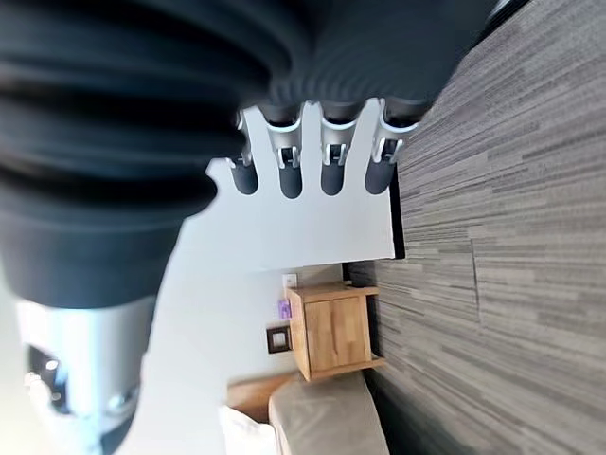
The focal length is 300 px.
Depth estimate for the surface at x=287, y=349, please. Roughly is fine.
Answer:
1.55 metres
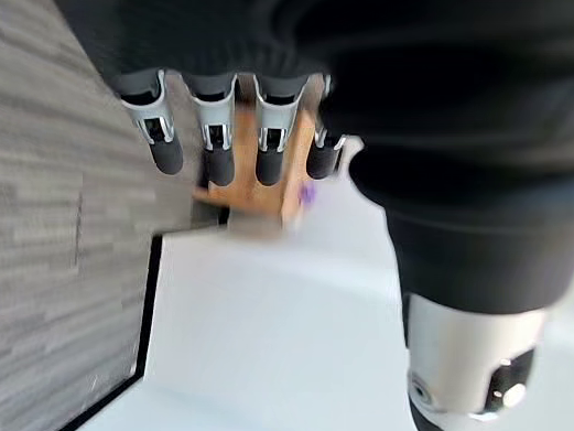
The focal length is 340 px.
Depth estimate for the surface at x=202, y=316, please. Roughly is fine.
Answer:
1.21 metres
